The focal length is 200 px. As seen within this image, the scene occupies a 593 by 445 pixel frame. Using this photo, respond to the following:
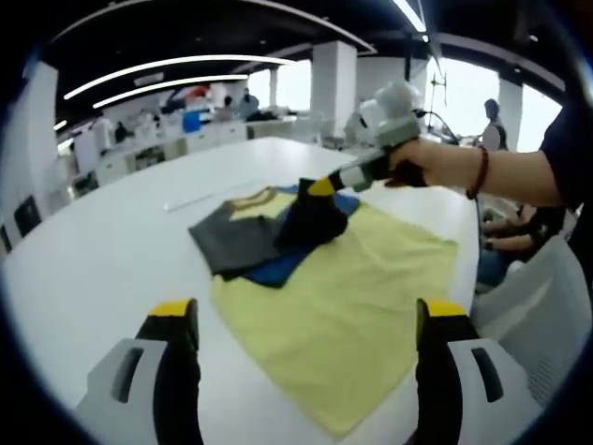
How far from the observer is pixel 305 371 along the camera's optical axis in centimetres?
15.1

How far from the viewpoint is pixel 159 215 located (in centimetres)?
38.7

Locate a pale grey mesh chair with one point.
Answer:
(551, 316)

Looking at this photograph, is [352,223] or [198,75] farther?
[198,75]

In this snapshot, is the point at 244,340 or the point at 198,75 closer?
the point at 244,340

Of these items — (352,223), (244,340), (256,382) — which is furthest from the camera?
(352,223)

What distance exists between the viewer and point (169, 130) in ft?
5.84

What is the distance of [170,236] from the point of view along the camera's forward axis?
32.5 cm

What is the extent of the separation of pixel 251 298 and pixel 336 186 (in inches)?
7.13

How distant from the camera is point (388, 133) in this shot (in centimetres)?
20.0

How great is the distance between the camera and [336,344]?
0.576ft

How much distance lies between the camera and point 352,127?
337.6 centimetres

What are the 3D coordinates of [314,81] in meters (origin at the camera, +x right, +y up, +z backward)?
(0.383, 3.282, -3.811)

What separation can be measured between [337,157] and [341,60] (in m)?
4.08

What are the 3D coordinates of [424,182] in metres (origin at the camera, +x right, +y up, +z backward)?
(0.165, 0.051, -0.214)

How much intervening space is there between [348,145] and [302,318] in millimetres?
3675

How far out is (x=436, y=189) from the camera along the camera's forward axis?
0.53m

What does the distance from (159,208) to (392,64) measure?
5056mm
